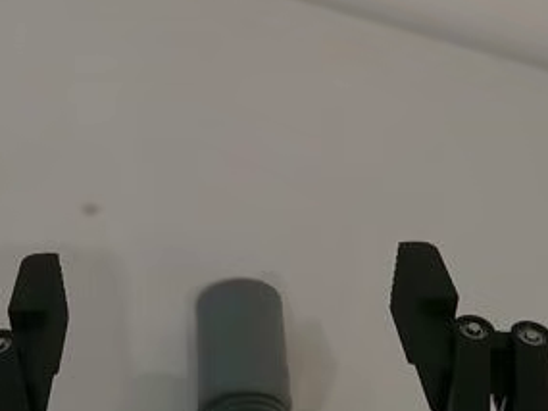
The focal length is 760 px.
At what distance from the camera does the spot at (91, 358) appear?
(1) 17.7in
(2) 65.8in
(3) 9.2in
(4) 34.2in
(3) 9.2in

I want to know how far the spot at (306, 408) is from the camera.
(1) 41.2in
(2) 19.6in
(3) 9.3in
(3) 9.3in

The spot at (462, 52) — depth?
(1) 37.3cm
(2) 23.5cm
(1) 37.3cm

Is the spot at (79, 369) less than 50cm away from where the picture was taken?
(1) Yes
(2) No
(1) Yes

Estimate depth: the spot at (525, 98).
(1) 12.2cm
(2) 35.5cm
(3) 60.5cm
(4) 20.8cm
(2) 35.5cm

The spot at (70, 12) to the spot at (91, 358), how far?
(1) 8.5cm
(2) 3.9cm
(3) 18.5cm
(3) 18.5cm

